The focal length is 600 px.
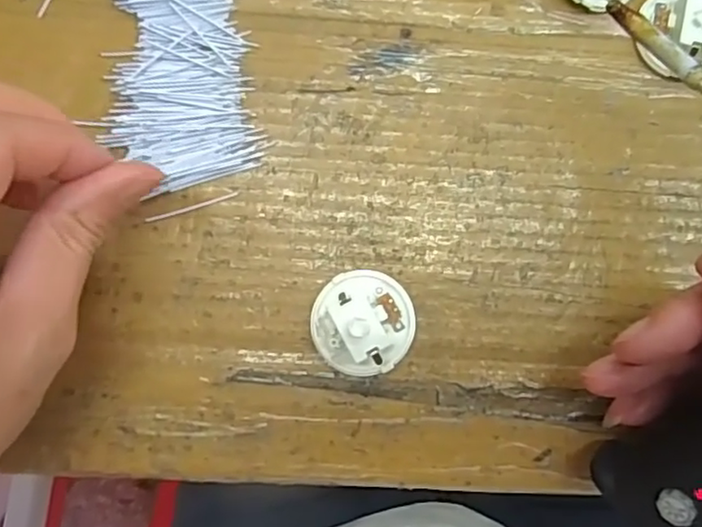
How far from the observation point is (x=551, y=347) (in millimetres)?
232

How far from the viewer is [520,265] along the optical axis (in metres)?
0.233

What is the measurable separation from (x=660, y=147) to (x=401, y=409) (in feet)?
0.480

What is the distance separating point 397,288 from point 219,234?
0.072 m

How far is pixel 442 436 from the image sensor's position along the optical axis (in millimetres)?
232

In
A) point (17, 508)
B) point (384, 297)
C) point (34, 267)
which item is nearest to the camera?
point (34, 267)

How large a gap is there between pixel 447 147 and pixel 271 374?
112 mm

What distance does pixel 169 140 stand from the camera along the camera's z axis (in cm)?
23.8

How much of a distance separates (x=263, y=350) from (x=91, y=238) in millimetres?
75

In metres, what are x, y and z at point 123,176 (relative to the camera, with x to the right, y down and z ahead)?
(-0.072, -0.028, 0.198)

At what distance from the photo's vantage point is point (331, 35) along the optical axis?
0.241m

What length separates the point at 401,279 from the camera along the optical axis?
236 millimetres

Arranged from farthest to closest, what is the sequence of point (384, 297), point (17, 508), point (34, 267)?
point (17, 508) > point (384, 297) > point (34, 267)

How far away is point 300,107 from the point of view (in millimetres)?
240

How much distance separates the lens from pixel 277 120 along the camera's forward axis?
0.787ft

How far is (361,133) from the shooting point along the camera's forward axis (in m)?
0.239

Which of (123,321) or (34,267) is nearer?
(34,267)

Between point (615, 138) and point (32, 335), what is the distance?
214mm

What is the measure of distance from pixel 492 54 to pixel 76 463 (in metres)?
0.223

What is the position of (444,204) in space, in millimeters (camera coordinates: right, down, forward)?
(37, -24, 237)

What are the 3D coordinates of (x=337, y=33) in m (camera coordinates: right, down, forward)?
(-0.005, -0.093, 0.241)
